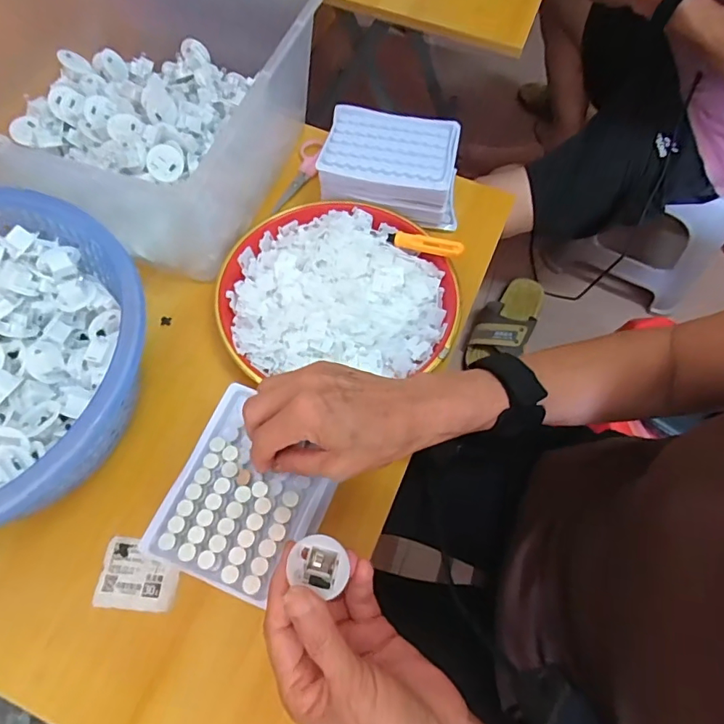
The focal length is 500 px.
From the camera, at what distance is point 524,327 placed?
3.189ft

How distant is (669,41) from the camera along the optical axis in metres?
0.686

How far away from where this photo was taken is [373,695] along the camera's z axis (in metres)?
0.228

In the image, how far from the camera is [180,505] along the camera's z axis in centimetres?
33.0

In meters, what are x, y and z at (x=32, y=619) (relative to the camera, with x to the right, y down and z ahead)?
(-0.233, 0.182, 0.353)

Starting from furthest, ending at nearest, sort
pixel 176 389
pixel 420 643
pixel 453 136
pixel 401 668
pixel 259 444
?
pixel 453 136 → pixel 176 389 → pixel 420 643 → pixel 259 444 → pixel 401 668

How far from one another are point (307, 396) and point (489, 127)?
4.182 ft

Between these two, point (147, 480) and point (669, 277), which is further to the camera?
point (669, 277)

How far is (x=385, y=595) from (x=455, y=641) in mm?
67

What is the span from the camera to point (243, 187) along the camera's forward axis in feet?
1.644

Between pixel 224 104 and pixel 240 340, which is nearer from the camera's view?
pixel 240 340

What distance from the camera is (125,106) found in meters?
0.513

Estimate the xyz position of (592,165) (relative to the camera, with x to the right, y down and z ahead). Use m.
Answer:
(0.379, -0.323, 0.820)

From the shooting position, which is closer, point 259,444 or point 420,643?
point 259,444

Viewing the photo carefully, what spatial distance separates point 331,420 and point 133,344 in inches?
6.24

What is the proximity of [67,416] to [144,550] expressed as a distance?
0.377 feet

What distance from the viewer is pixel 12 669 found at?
1.111ft

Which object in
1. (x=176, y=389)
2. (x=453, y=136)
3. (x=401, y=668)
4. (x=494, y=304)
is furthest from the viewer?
(x=494, y=304)

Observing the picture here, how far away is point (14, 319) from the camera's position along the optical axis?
0.394 metres

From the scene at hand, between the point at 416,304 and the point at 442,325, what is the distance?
3.2cm

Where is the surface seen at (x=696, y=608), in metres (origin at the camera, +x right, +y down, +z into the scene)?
(0.152, 0.112, 0.223)

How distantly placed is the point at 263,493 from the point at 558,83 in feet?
3.322

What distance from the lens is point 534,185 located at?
846 mm
